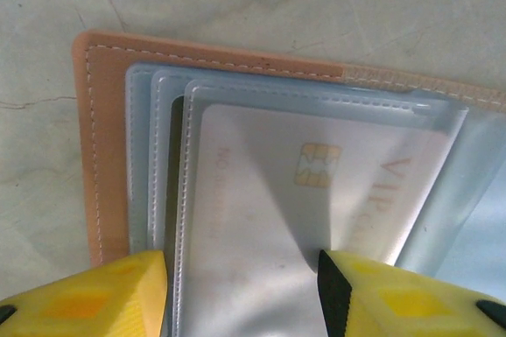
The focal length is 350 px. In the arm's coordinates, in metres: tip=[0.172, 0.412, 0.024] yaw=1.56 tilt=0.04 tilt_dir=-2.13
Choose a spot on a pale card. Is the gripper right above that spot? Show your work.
Pale card: at (312, 181)
Spot straight below the gripper: (243, 252)
Gap right in the image ≈ 0.018 m
Gap up in the image ≈ 0.023 m
Image right, in the arm's axes = (cos(yaw), sin(yaw)) = (cos(1.56), sin(1.56)) = (0.011, 1.000)
Image up, in the arm's axes = (-sin(yaw), cos(yaw)) = (-1.000, 0.011)
Move = gap right · image right + gap up · image up = 0.018 · (0.011, 1.000) + 0.023 · (-1.000, 0.011) = (-0.023, 0.018) m
Goal = tip + move = (0.172, 0.412) + (-0.023, 0.018) = (0.149, 0.430) m
Length of the move = √((-0.023)² + 0.018²) = 0.029 m
Lined up (within 0.02 m)? 0.029 ≥ 0.02, so no
